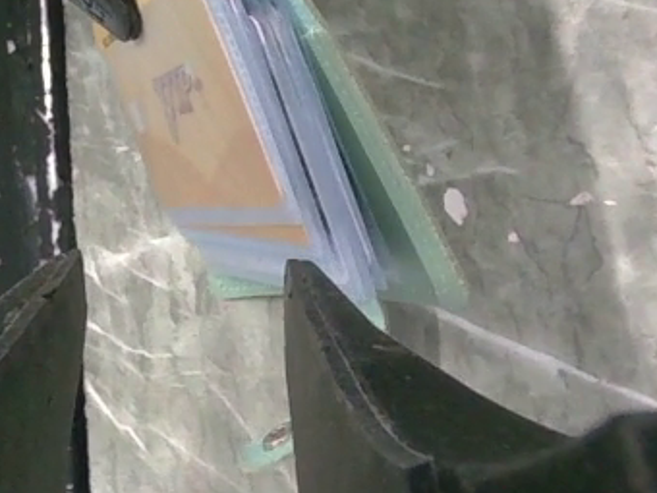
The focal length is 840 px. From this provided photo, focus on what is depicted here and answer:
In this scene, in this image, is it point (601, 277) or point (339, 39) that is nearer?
point (601, 277)

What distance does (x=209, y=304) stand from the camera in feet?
0.81

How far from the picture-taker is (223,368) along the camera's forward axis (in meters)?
0.25

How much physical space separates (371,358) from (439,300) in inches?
4.34

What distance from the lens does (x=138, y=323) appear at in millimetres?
263

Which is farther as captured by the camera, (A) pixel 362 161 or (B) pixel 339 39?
(B) pixel 339 39

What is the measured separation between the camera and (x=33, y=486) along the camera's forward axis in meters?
0.10

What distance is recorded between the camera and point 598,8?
18.4 centimetres

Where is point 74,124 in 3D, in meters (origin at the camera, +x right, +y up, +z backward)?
(-0.085, 0.041, -0.270)

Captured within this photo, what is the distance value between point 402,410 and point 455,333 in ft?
0.42

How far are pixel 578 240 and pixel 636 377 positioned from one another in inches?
1.20

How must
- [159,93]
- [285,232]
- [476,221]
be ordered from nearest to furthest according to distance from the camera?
[285,232] < [159,93] < [476,221]

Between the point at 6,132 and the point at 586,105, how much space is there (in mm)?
199

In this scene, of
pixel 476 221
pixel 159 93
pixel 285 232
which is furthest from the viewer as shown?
pixel 476 221

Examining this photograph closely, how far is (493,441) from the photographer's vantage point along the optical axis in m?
0.08

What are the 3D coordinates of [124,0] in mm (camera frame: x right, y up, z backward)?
(-45, 53, -175)

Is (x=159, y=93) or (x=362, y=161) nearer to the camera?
(x=362, y=161)

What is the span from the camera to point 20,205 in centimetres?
28.7

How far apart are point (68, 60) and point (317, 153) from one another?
0.15 metres

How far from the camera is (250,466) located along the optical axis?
24.5 cm

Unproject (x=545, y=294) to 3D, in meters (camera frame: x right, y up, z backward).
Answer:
(0.047, -0.010, -0.197)

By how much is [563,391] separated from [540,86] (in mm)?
68

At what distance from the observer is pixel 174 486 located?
261 mm
